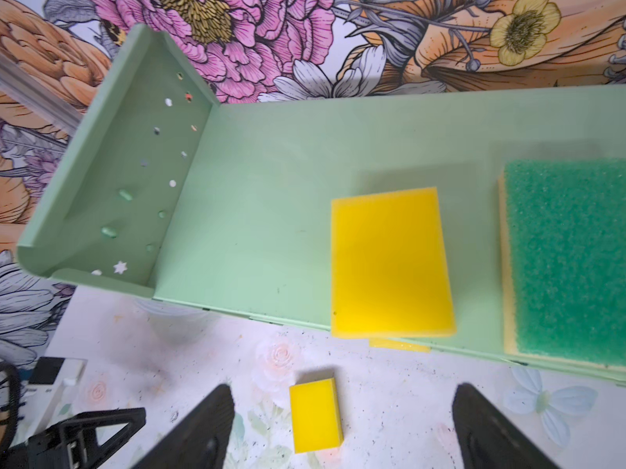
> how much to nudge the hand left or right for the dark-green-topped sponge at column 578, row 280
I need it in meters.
0.131 right
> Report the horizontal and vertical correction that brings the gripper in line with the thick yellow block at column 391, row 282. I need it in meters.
0.030 right, 0.001 up
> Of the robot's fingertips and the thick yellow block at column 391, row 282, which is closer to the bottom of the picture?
the robot's fingertips
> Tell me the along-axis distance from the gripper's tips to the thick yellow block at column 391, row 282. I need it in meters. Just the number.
0.068
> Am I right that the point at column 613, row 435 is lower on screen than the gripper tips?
yes
